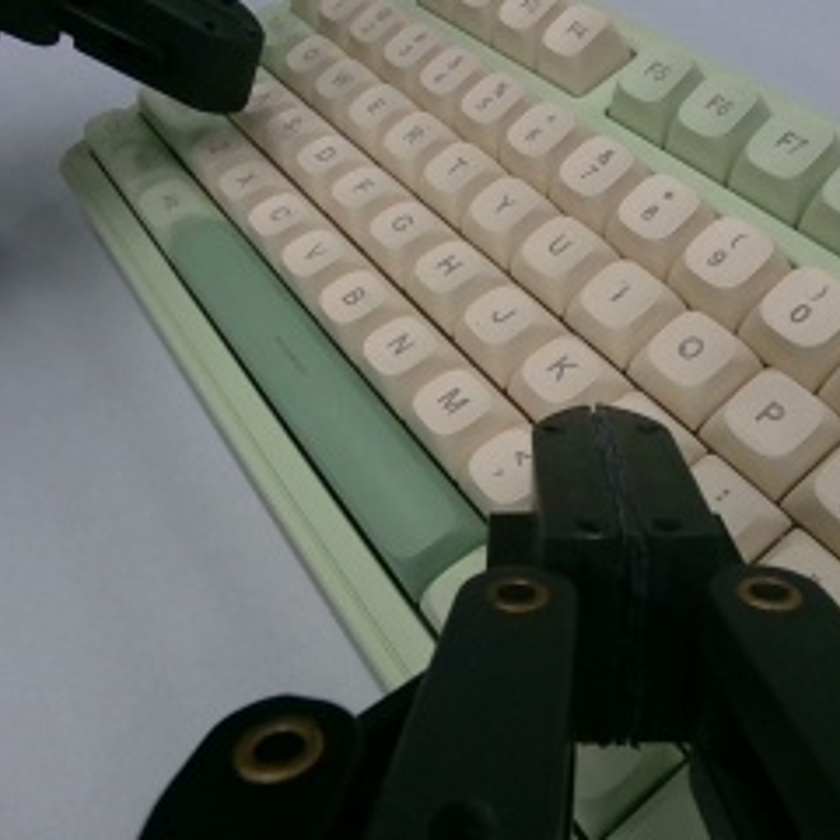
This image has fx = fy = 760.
How should the green spacebar seen at (x=421, y=530) be displaced, using the camera's left/right, up/down and forward/back directions, so that it sits where the keyboard seen at (x=516, y=218) is?
A) 0.02 m to the right, 0.06 m up and 0.03 m forward
B) 0.02 m to the right, 0.06 m down and 0.03 m forward
Answer: A)
Estimate the width of the green spacebar seen at (x=421, y=530): is it above 0.038 m?
A) Yes
B) No
Answer: B)
